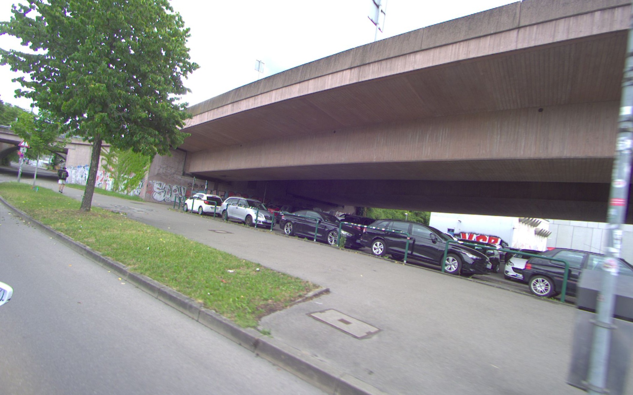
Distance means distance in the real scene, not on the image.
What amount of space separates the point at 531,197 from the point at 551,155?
11.1m

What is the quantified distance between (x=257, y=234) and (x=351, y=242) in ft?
13.2

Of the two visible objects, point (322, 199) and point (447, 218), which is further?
point (447, 218)

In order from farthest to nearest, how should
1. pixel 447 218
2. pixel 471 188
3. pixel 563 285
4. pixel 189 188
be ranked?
1. pixel 447 218
2. pixel 189 188
3. pixel 471 188
4. pixel 563 285

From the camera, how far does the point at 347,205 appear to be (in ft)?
151

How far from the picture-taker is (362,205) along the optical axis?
4327 centimetres

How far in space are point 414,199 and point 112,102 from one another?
25.0 metres

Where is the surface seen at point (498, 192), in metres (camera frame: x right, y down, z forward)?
(12.86, -0.95, 23.09)

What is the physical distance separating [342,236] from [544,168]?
893 cm

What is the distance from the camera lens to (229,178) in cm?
3299

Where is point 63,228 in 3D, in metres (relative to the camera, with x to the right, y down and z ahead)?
(-6.44, 0.53, 8.23)

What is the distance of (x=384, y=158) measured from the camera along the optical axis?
54.8 ft

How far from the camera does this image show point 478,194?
23.9m

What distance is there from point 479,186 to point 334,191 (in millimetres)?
14444

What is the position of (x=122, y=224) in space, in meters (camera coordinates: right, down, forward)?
(-5.83, 0.54, 9.71)

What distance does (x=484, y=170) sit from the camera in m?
15.2

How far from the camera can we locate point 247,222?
58.9 ft

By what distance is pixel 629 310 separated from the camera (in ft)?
7.53

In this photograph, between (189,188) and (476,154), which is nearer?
(476,154)

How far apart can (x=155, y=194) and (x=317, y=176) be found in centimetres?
1698

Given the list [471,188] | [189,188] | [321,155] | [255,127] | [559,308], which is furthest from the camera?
[189,188]

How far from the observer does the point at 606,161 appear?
11.8 meters

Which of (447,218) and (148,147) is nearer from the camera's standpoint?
(148,147)
